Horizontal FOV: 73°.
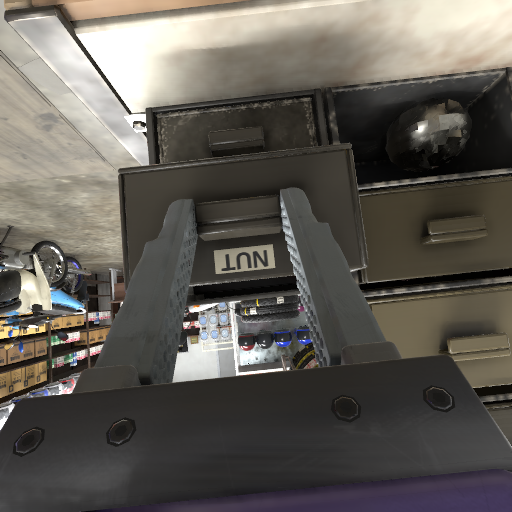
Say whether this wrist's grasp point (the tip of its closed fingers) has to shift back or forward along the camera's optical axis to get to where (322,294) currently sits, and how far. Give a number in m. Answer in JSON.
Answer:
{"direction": "back", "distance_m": 0.070}

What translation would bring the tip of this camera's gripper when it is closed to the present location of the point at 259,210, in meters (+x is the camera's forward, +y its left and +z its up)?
(-0.009, -0.010, -0.002)

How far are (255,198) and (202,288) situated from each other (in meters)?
0.19

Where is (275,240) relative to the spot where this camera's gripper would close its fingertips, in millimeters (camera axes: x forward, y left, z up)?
(7, -18, -15)

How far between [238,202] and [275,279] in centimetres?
17.8

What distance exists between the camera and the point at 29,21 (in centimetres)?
18.2

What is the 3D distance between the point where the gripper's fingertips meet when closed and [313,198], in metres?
0.04

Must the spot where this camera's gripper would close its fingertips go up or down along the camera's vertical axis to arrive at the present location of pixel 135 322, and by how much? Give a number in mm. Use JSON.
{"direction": "down", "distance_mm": 40}

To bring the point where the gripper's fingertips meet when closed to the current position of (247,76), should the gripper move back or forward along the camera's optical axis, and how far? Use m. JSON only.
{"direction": "forward", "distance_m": 0.082}

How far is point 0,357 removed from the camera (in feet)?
14.88

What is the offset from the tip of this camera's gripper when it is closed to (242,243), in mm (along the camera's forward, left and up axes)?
(8, -2, -16)

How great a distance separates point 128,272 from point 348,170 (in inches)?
4.90

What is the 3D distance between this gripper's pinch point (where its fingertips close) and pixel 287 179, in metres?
0.03

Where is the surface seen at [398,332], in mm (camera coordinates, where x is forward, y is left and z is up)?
(249, -103, -55)

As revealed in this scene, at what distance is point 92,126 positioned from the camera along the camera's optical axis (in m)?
1.76

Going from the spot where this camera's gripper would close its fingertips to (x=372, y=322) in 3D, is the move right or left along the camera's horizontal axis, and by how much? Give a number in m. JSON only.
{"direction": "right", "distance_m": 0.037}

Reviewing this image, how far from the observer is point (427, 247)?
25.6 cm

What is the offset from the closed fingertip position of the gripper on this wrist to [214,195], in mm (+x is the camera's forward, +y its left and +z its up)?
(11, 13, 9)

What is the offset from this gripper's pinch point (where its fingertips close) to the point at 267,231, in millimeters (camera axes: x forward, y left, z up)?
(0, -14, -11)

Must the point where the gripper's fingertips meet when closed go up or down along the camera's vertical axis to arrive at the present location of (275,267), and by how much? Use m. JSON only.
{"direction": "down", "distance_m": 0.028}
